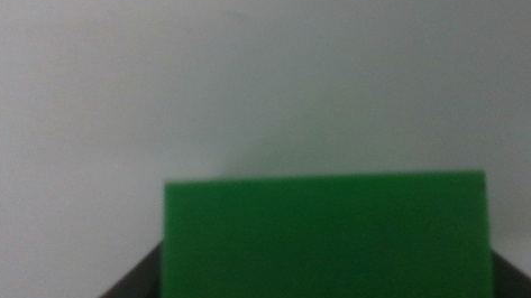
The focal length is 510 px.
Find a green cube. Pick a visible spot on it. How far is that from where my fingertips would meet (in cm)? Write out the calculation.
Where the fingertips would meet: pixel (319, 255), depth ≈ 11.9 cm
Green cube: pixel (323, 253), depth ≈ 8.6 cm
Forward = object depth - fingertip depth = 8.6 - 11.9 = -3.3 cm
Right of the fingertips ≈ 0.0 cm
Down from the fingertips ≈ -0.8 cm
Total distance = √(forward² + right² + down²) = √((-3.3)² + 0.0² + (-0.8)²) = 3.4 cm
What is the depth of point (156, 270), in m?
0.094
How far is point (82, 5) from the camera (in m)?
0.138
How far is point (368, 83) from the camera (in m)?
0.140
